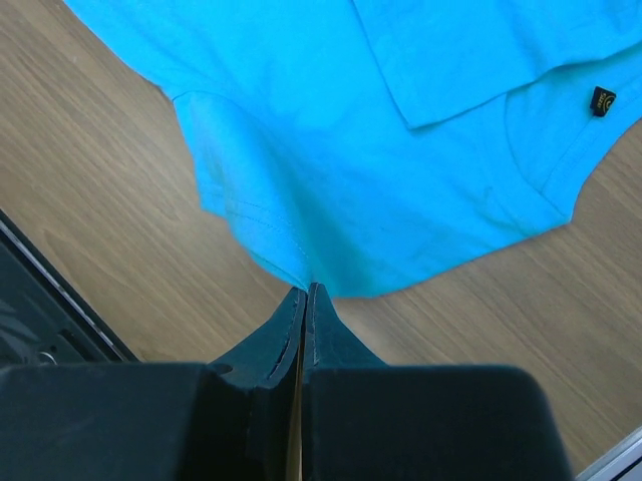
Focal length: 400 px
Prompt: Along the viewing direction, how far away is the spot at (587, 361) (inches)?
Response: Close to 11.0 in.

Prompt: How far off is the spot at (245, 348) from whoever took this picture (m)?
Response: Depth: 0.088 m.

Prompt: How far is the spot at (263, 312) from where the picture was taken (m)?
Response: The spot at (263, 312) sits about 0.316 m away.

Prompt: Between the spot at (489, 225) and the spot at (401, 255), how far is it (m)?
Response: Estimated: 0.064 m.

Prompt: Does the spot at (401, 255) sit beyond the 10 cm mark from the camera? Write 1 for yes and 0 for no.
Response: 1

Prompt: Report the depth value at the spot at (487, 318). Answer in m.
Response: Its depth is about 0.288 m.

